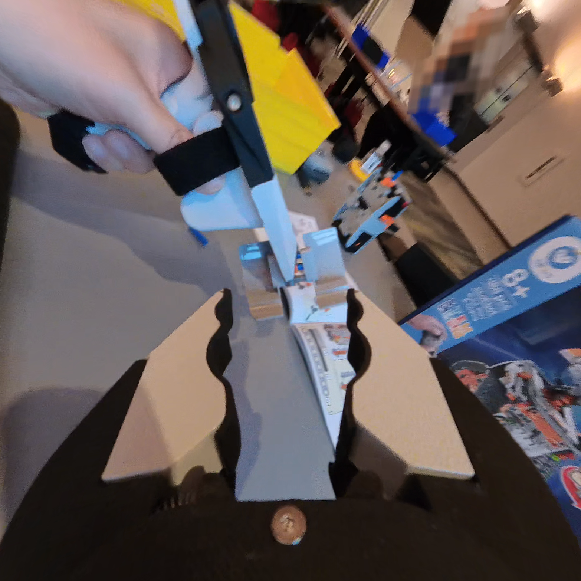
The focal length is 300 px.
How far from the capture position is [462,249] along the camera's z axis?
13.133 ft

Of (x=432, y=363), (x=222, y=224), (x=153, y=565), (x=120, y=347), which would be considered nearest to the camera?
(x=153, y=565)

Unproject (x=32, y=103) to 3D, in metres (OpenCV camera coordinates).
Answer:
(-0.131, -0.094, 0.163)

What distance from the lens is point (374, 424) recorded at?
6.8 cm

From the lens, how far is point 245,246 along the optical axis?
0.213 metres

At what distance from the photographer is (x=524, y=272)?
315 mm

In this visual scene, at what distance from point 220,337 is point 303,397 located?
7.33 inches

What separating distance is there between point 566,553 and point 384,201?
0.411m

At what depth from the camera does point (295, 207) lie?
46.2cm

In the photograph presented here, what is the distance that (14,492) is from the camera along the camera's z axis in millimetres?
137

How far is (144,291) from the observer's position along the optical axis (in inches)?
9.39

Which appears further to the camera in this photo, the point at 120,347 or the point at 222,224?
the point at 120,347

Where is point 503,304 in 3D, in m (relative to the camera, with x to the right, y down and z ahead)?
(0.235, 0.016, 0.327)

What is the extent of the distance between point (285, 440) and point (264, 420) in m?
0.024

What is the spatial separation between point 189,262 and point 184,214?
0.359 ft

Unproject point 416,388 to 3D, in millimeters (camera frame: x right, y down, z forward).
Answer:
(34, 27, 78)

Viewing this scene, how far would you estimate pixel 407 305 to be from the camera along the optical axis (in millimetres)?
494

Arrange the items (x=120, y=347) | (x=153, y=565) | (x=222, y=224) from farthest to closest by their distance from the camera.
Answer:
(x=120, y=347)
(x=222, y=224)
(x=153, y=565)

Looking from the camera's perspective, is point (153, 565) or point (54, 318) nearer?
point (153, 565)

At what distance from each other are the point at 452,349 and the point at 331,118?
0.366 m

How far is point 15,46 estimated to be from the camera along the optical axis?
0.134m

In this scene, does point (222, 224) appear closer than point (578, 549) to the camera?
No

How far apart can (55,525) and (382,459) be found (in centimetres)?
6.4
